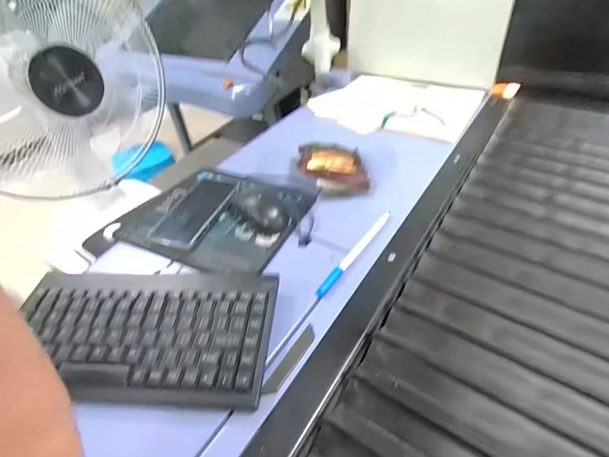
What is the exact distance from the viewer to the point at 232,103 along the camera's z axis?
1.478 meters

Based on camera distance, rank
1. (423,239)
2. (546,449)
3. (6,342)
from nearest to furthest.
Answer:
(6,342)
(546,449)
(423,239)

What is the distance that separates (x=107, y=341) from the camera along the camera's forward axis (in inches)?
13.99

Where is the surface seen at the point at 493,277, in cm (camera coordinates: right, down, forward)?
(23.5, 6.1, 42.6)

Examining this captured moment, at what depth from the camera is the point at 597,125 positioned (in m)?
0.645

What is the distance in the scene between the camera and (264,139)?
2.383ft

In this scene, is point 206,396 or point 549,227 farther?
point 549,227

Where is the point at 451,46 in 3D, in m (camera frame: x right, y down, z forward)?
(0.396, -0.492, 0.924)

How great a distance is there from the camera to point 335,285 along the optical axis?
0.413 m

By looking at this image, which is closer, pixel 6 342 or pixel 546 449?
pixel 6 342

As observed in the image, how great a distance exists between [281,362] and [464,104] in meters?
0.654

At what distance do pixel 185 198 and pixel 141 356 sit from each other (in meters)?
0.284

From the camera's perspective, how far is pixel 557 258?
437mm

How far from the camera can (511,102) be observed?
748 mm

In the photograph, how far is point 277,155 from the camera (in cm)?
67.0

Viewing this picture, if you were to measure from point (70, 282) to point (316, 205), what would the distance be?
33.2 centimetres

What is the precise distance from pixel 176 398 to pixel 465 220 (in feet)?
1.396

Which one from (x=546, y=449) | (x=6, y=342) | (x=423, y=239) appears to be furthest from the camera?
(x=423, y=239)

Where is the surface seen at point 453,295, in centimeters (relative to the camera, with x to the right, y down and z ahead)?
(17.8, 8.0, 41.1)

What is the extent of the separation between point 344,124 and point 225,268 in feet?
1.403

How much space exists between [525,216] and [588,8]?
167.9 cm

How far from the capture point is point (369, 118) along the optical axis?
2.352ft
